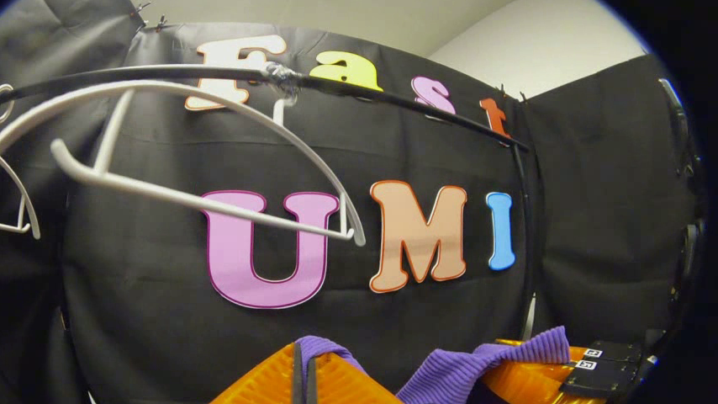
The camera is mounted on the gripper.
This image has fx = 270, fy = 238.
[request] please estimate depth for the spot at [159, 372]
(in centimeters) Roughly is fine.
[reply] 33
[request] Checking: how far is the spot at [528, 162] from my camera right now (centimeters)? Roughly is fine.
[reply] 74
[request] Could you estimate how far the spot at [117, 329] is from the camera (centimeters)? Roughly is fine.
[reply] 31
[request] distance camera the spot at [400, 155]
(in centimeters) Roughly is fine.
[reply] 68
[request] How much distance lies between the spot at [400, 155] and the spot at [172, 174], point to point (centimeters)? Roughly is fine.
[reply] 55
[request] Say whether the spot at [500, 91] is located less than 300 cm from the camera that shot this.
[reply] Yes.
